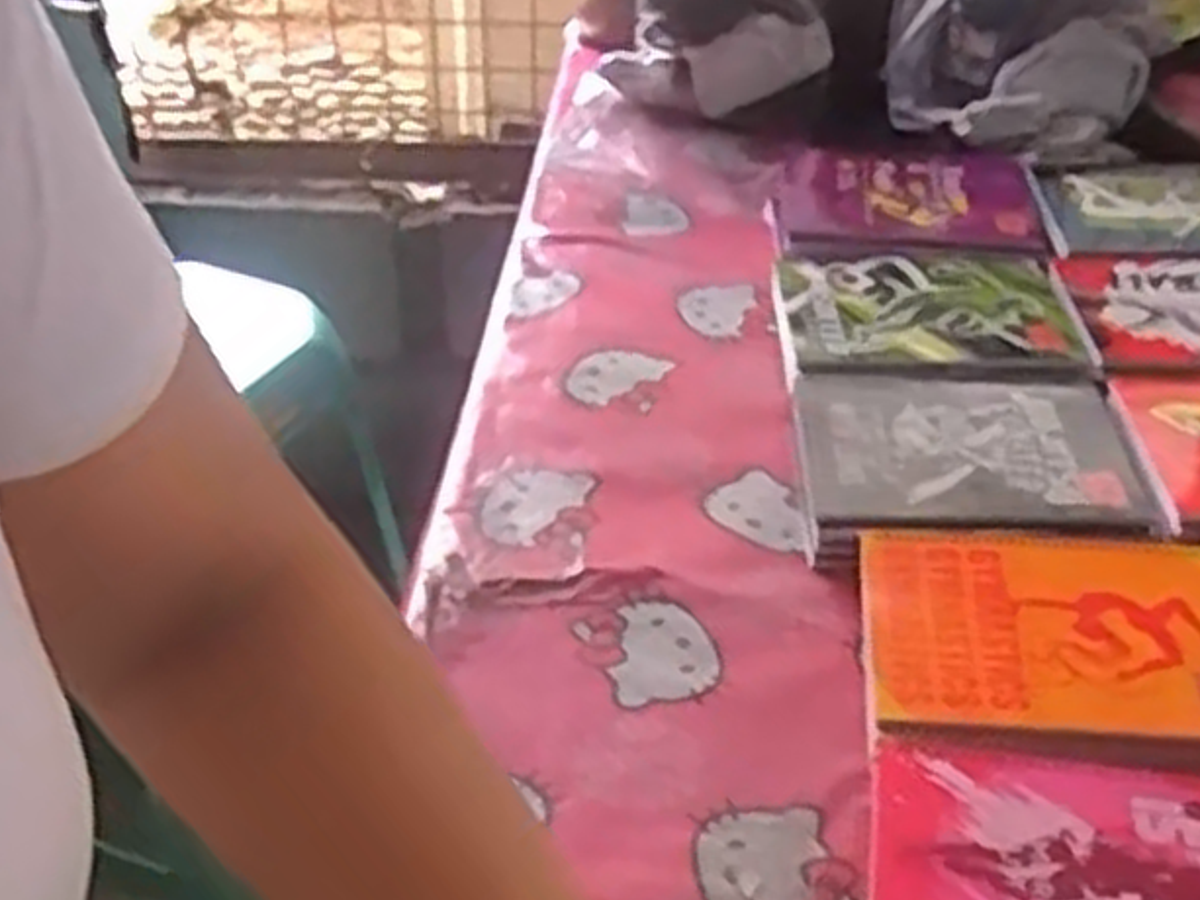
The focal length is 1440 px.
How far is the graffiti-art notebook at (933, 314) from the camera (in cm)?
103.9
